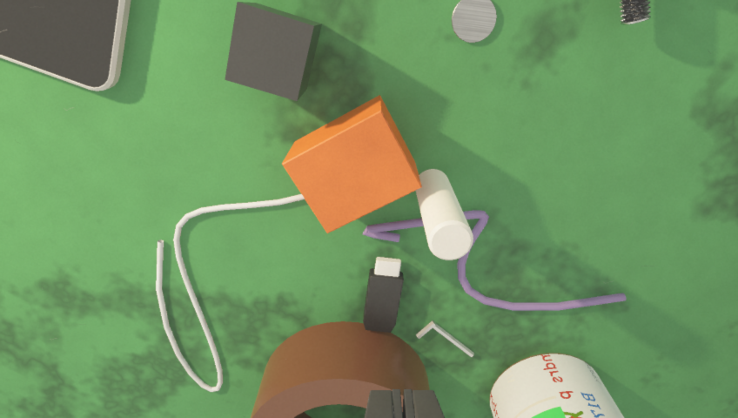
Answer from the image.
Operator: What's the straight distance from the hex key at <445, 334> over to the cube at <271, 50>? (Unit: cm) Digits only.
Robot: 19.6
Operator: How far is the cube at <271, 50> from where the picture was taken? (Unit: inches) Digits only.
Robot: 7.3
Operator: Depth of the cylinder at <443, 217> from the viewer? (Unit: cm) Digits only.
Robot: 18.4
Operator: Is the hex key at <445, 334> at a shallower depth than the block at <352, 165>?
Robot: no
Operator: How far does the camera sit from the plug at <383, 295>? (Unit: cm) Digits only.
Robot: 26.2
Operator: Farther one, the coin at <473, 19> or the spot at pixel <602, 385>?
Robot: spot at pixel <602, 385>
